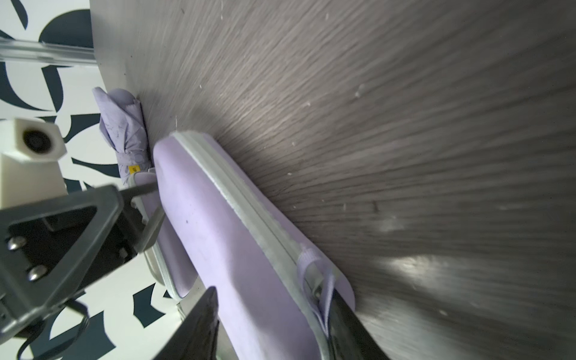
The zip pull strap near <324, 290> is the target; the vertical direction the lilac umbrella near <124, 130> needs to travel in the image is down.
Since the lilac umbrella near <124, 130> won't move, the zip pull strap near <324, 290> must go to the left in the image to meet it.
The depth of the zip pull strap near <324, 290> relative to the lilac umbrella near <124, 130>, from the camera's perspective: closer.
